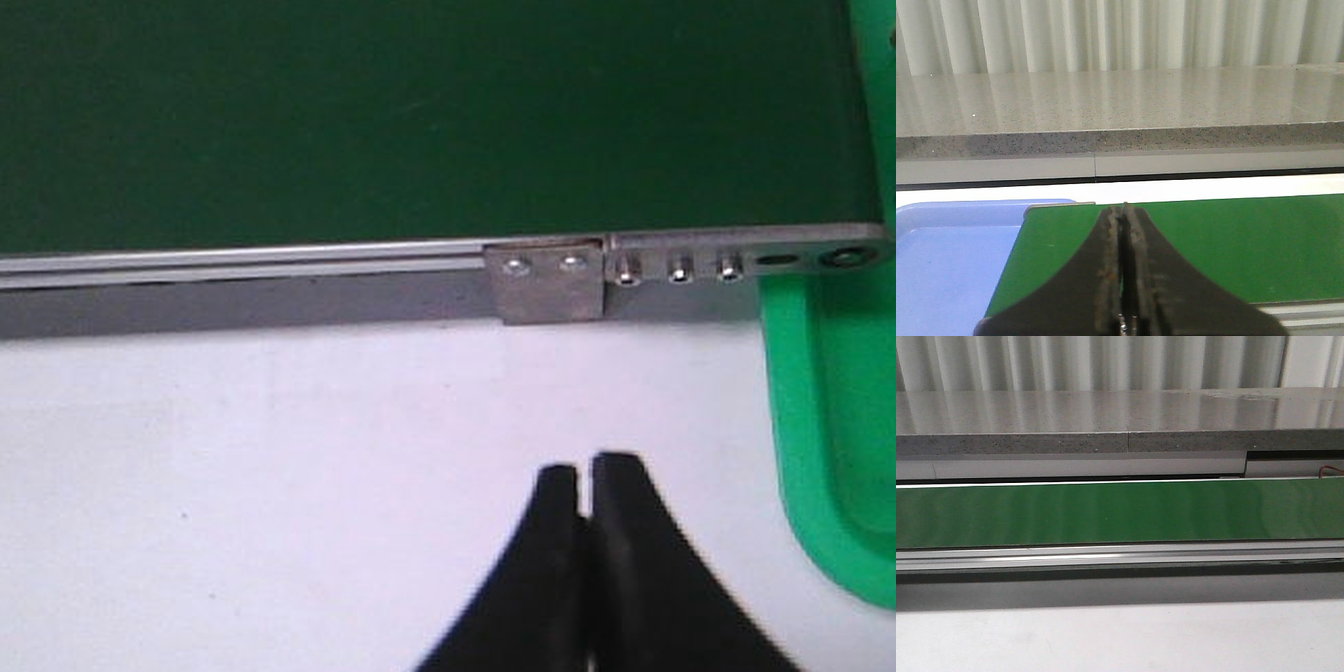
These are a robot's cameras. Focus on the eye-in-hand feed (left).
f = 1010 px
Operator: In the wrist camera, up or down from the end effector centerline, how far is the green conveyor belt at x=364, y=19? No need to be exact. Say it as you would aloud.
Robot: Up by three centimetres.
Operator: Should you shift left or right to be lined up with the green conveyor belt at x=364, y=19?
Robot: Left.
Operator: gripper pushed 50 centimetres where it points... still short of the green conveyor belt at x=364, y=19?
Robot: No.
